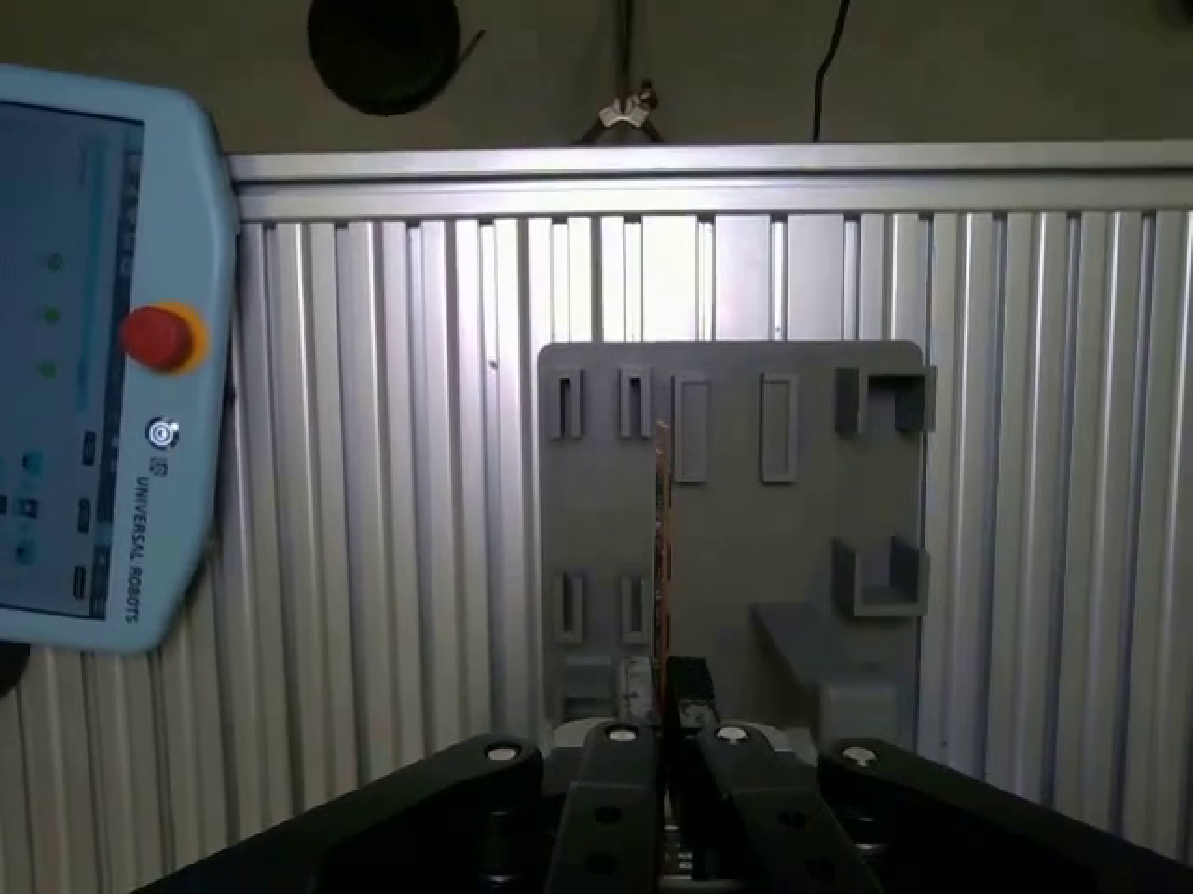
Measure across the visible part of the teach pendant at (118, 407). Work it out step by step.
Physical span ≈ 29.1 cm
Edge pixels: (118, 82), (118, 650)
Span in the image = 650 − 82 = 568 px
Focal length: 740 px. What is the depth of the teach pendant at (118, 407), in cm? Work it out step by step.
Depth = focal length × physical span ÷ span in the image = 740 × 29.1 ÷ 568 = 37.9 cm
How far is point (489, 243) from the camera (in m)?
0.40
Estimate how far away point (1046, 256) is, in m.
0.39
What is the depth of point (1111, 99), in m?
1.16
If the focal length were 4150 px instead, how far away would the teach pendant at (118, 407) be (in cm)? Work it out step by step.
Depth = focal length × physical span ÷ span in the image = 4150 × 29.1 ÷ 568 = 212.6 cm
